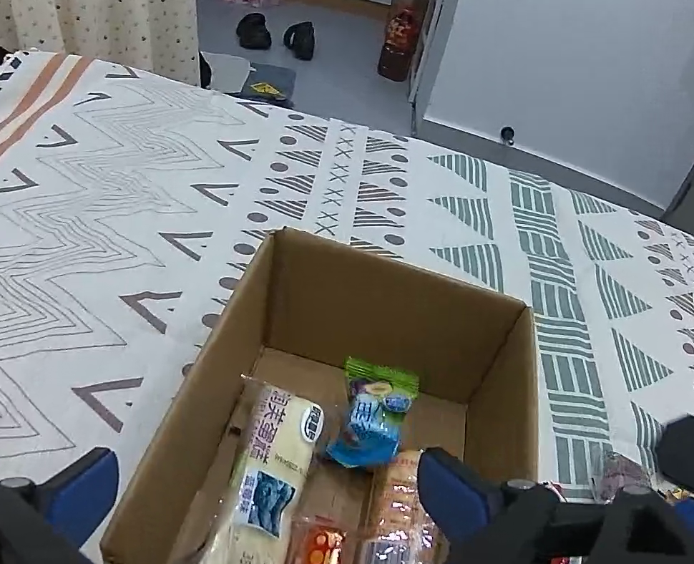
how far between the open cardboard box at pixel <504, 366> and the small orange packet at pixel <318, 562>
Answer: 14.9 cm.
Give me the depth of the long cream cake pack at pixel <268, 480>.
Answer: 23.9 cm.
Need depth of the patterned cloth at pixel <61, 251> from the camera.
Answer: 37.8 cm.
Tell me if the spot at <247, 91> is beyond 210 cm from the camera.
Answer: No.
